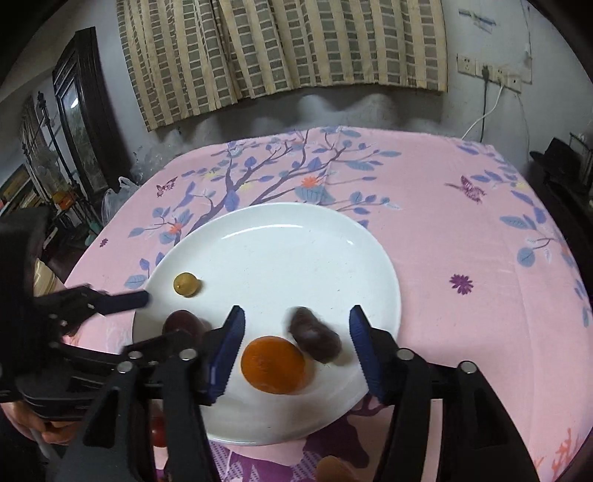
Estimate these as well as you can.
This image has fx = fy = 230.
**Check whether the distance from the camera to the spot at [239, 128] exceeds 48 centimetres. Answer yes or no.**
Yes.

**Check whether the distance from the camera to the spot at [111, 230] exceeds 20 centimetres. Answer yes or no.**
Yes.

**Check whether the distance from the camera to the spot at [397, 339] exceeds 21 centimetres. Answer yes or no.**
No.

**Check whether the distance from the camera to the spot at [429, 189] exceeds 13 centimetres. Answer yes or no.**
Yes.

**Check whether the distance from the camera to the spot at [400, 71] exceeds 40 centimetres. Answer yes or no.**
Yes.

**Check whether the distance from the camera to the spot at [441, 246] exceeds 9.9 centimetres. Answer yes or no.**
Yes.

